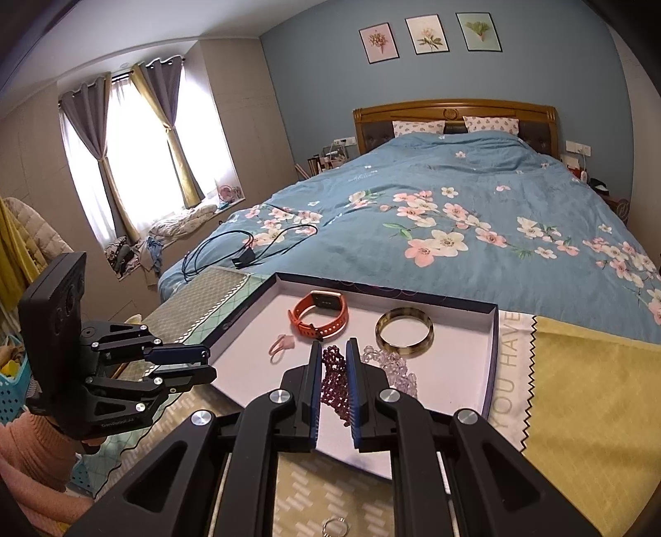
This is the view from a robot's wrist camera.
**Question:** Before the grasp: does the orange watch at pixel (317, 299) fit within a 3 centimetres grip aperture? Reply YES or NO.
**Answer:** NO

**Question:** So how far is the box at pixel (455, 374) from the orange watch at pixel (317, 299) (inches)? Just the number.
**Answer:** 7.2

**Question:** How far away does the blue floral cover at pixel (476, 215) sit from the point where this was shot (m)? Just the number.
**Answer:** 0.631

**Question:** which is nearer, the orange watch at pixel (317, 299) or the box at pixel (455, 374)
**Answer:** box

